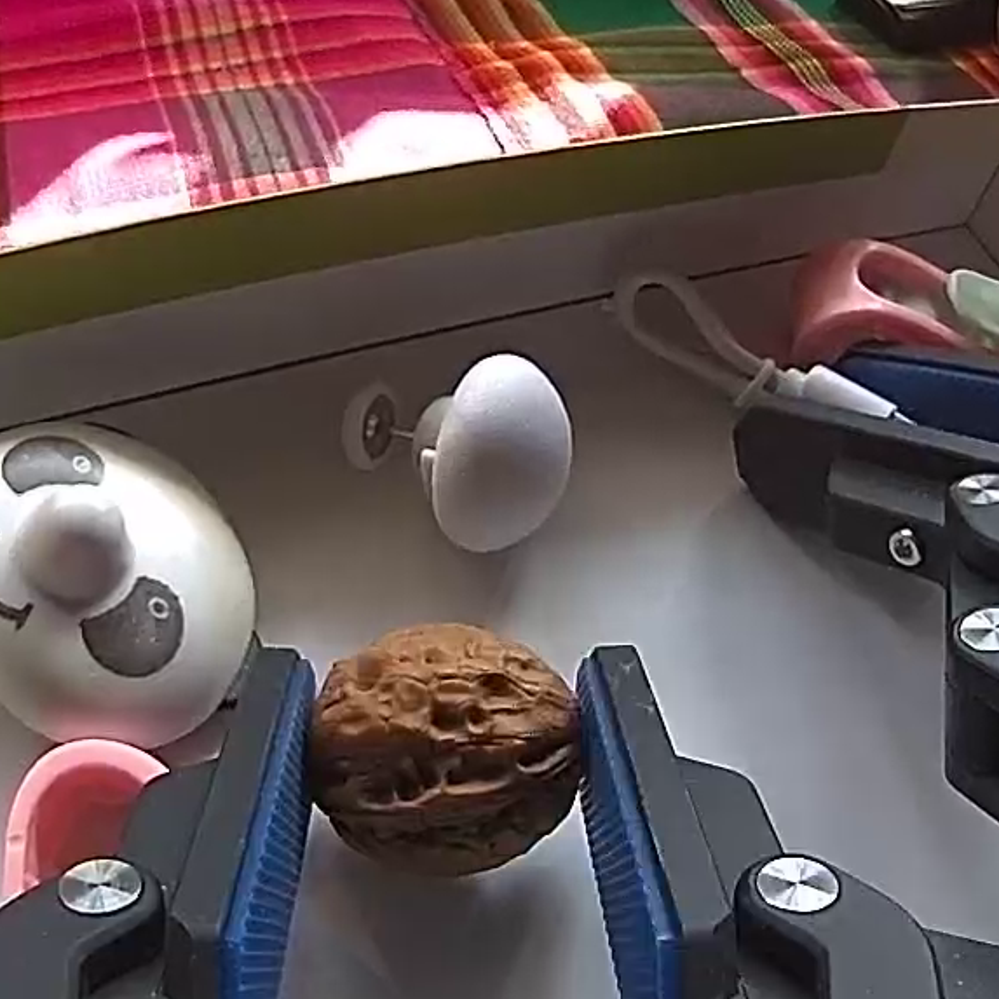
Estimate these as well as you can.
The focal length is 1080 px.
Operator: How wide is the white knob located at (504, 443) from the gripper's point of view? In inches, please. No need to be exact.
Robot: Somewhere near 1 in.
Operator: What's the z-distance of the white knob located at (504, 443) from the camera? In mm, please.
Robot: I'd say 135 mm.
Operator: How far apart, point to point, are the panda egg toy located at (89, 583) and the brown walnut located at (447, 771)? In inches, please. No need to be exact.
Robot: About 2 in.
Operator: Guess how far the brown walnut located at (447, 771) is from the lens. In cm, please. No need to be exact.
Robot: The brown walnut located at (447, 771) sits about 11 cm away.
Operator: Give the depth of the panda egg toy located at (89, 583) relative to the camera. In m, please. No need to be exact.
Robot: Roughly 0.12 m from the viewpoint.
